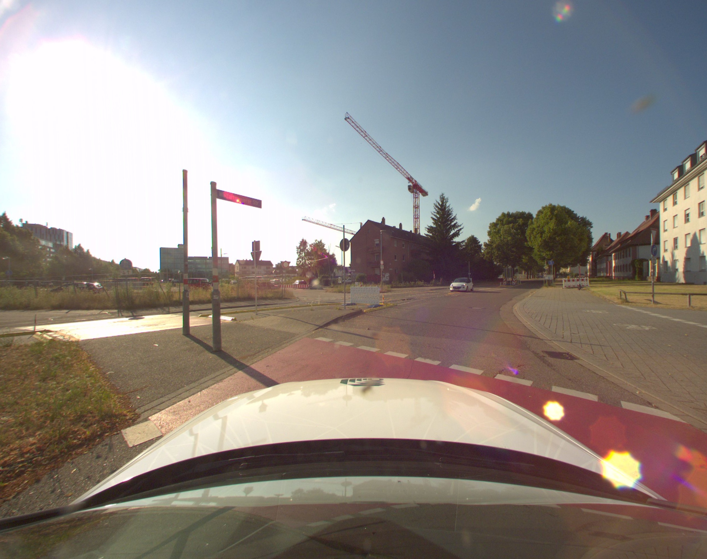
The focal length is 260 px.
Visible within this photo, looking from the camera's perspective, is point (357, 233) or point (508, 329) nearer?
point (508, 329)

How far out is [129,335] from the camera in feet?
23.8

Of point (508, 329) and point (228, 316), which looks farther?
point (228, 316)

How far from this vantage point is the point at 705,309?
1100 cm

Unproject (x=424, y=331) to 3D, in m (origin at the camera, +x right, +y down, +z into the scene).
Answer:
(1.86, 1.47, 7.43)

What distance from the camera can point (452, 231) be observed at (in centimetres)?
5483

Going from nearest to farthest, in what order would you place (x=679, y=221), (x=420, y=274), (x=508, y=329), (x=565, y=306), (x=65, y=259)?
(x=508, y=329)
(x=565, y=306)
(x=679, y=221)
(x=420, y=274)
(x=65, y=259)

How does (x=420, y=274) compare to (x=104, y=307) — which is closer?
(x=104, y=307)

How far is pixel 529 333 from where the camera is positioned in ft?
23.7

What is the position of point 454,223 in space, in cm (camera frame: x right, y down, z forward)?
(2009, -1117, 5542)

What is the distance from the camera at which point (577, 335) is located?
22.2ft

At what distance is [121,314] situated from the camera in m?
12.7

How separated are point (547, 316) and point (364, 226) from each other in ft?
150

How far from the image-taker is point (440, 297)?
19.7 m

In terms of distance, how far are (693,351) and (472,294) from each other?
18145 millimetres

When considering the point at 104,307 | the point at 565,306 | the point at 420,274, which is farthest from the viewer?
the point at 420,274

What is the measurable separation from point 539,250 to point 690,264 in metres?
14.1

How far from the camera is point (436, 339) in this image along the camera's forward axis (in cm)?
646

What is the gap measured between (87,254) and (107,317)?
98.6 metres

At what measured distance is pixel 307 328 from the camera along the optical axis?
8.02 m

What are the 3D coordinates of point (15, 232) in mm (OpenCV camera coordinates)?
(-58498, -7556, 45107)

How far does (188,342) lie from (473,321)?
849cm

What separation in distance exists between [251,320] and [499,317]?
29.9 ft
